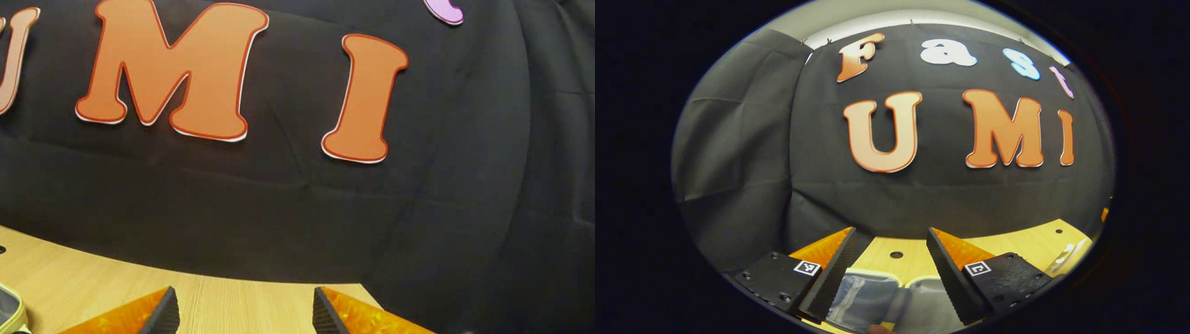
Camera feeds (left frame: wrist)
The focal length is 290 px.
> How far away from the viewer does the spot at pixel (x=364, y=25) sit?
54.1 centimetres
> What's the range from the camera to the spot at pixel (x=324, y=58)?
53.9 centimetres
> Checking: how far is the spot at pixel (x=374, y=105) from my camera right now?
58.2 centimetres
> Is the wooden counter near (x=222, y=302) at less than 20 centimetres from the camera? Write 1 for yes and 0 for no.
0
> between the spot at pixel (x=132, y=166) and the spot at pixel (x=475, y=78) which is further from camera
the spot at pixel (x=475, y=78)
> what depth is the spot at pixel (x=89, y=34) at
42.3 centimetres
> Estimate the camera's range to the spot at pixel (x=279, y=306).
56.5 centimetres
